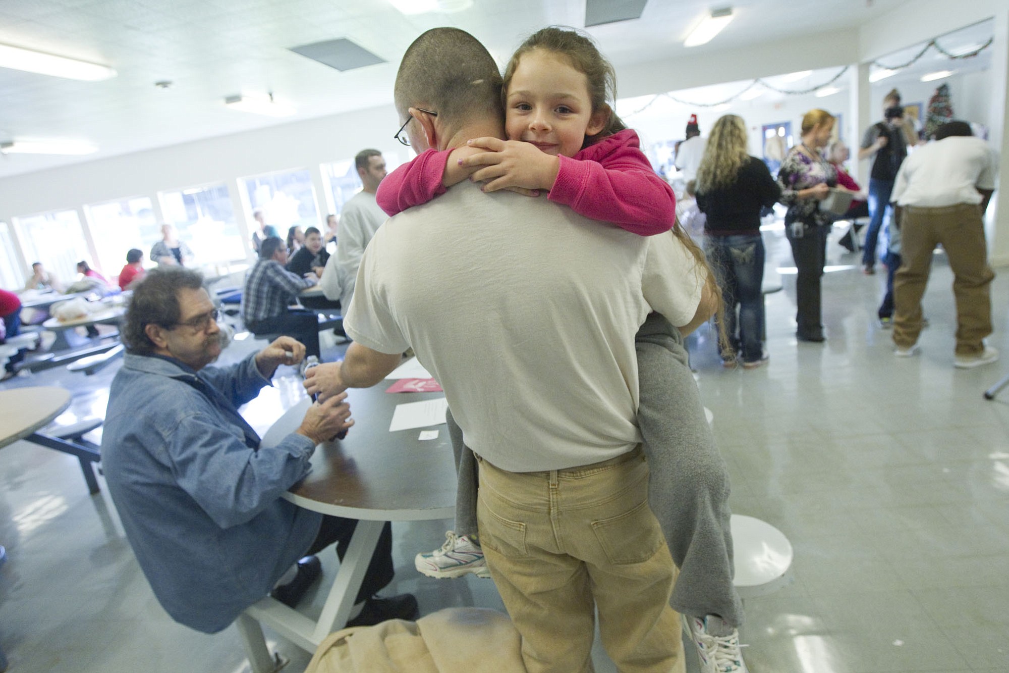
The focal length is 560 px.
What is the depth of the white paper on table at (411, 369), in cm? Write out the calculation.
Opposite edges: (385, 377), (431, 376)
Physical size ≈ 19.4 cm
Size in the image = √((431 − 385)² + (377 − 376)²) = 46 px
Depth = focal length × physical size / size in the image = 560 × 19.4 / 46 = 236.2 cm
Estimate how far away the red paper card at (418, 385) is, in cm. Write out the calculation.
Opposite edges: (386, 390), (441, 388)
Physical size ≈ 21.6 cm
Size in the image = √((441 − 386)² + (390 − 388)²) = 55 px
Depth = focal length × physical size / size in the image = 560 × 21.6 / 55 = 219.9 cm
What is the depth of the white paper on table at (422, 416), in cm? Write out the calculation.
Opposite edges: (392, 418), (446, 410)
Physical size ≈ 18.5 cm
Size in the image = √((446 − 392)² + (418 − 410)²) = 55 px
Depth = focal length × physical size / size in the image = 560 × 18.5 / 55 = 188.4 cm
